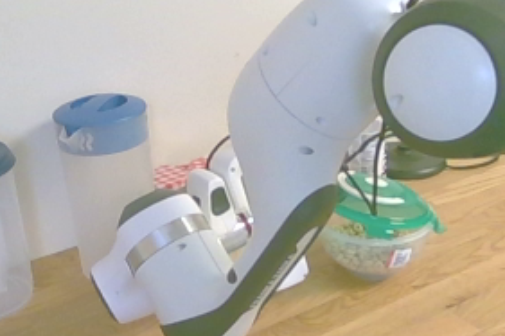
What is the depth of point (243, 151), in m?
0.551
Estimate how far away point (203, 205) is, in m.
0.835
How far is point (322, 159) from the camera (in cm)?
55.1
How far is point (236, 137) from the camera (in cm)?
54.9
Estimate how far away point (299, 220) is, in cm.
57.9
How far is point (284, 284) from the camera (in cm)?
90.7
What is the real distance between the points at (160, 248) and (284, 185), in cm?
19.8
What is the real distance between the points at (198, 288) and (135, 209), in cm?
10.7
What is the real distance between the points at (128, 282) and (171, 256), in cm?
8.1
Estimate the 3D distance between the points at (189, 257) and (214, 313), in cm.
6.5
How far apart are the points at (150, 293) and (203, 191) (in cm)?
15.5
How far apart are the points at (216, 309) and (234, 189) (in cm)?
14.7
